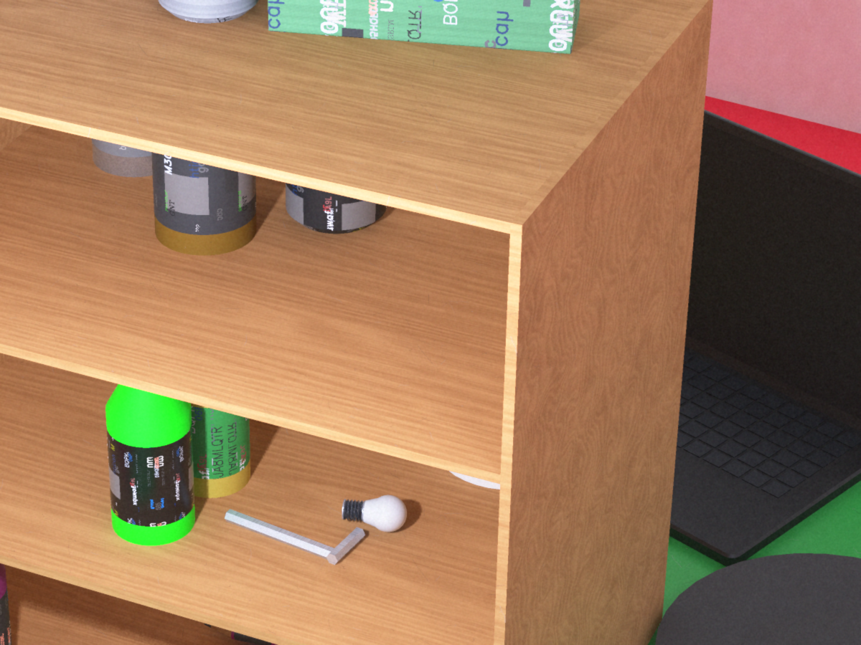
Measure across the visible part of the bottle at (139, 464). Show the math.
Actual size ≈ 5.2 cm
Opposite edges: (108, 466), (192, 462)
Apparent size = √((192 - 108)² + (466 - 462)²) = 84 px
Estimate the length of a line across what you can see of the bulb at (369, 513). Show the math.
Actual size ≈ 4.2 cm
Opposite edges: (341, 513), (406, 513)
Apparent size = 406 - 341 = 65 px
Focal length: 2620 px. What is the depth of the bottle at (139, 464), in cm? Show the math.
Depth = focal length × actual size / apparent size = 2620 × 5.2 / 84 = 162.2 cm
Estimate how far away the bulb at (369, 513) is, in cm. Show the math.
Depth = focal length × actual size / apparent size = 2620 × 4.2 / 65 = 169.3 cm
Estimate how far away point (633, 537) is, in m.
1.740
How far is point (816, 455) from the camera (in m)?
2.031
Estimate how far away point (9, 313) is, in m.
1.588
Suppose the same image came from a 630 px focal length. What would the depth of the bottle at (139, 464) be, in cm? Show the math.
Depth = focal length × actual size / apparent size = 630 × 5.2 / 84 = 39.0 cm
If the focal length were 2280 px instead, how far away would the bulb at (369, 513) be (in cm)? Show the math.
Depth = focal length × actual size / apparent size = 2280 × 4.2 / 65 = 147.3 cm
